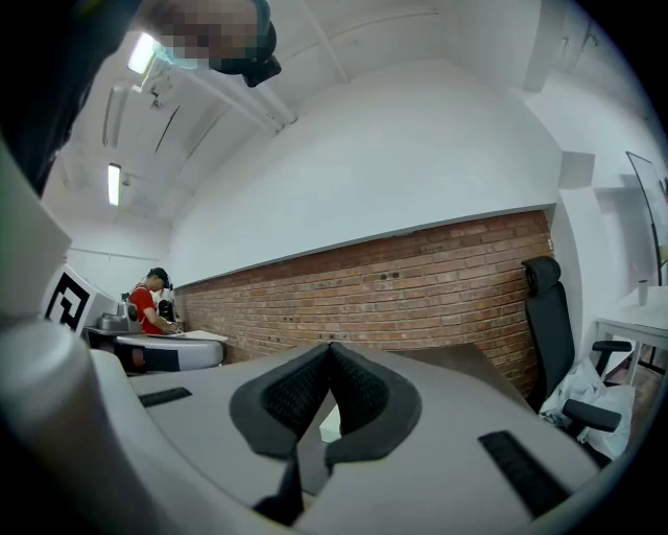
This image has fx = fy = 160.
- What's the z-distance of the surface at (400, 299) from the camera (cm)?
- 86.0 centimetres
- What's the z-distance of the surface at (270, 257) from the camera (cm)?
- 113.7 centimetres
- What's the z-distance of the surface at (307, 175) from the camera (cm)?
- 107.7 centimetres
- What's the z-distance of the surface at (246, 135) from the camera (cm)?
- 156.5 centimetres
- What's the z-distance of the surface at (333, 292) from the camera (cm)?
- 104.3 centimetres
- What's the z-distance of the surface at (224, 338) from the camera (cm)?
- 144.8 centimetres
